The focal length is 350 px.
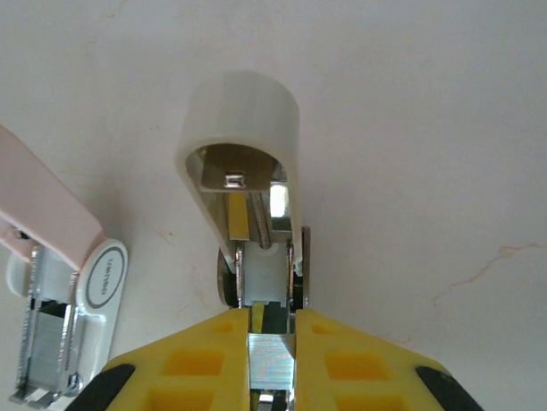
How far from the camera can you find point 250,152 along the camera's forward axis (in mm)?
63

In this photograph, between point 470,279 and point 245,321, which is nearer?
point 245,321

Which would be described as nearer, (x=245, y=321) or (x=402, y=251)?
(x=245, y=321)

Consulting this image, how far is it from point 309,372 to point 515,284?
93 mm

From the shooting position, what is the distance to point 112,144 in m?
0.132

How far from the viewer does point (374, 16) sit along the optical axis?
0.123m

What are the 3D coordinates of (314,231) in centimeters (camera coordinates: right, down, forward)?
(1.4, 0.9, 12.4)

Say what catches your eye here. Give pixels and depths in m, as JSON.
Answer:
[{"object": "opened pink-and-white plastic stapler", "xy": [40, 195], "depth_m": 0.084}]

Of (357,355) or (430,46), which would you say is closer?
(357,355)

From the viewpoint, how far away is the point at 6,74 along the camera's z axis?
13.7 cm

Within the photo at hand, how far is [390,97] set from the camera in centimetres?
12.2

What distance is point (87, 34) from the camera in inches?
5.28

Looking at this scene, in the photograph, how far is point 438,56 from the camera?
121 mm

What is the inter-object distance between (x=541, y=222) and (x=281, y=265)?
8.9cm

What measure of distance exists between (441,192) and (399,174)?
0.015 m

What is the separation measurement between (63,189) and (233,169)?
0.056 meters

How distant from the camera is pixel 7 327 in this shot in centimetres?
13.6

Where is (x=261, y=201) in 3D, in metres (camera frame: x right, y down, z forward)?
(-0.003, -0.001, 0.079)
